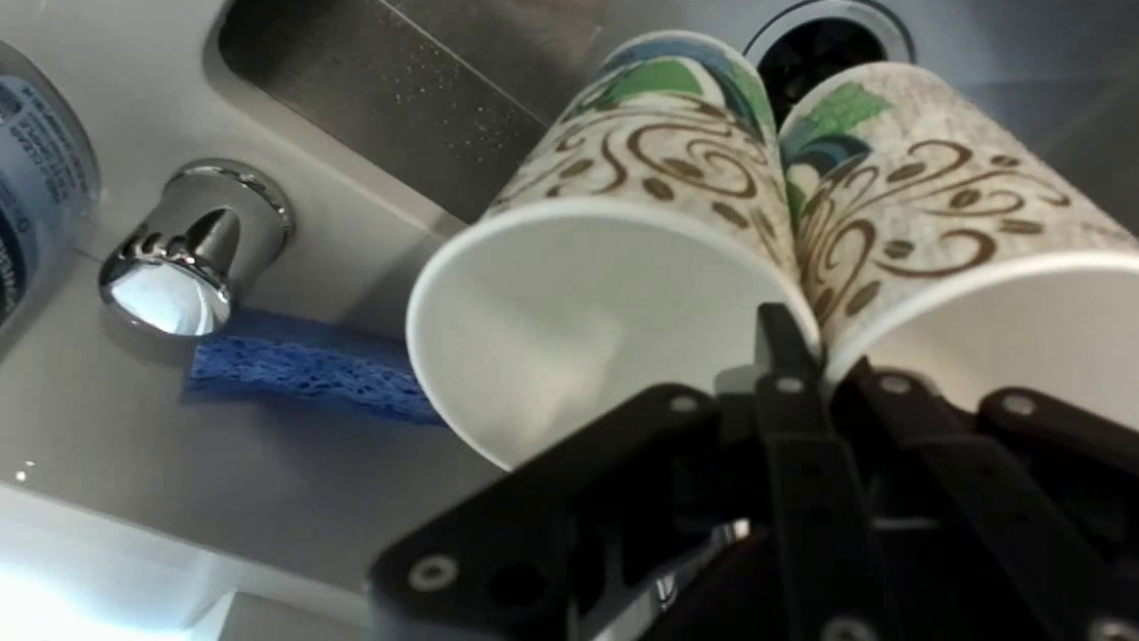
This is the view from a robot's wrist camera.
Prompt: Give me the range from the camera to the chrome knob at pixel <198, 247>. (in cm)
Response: 25.5 cm

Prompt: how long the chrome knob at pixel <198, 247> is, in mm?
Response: 68 mm

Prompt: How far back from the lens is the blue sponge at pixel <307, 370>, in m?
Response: 0.283 m

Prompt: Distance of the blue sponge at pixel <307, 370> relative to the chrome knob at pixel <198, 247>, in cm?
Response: 5.8 cm

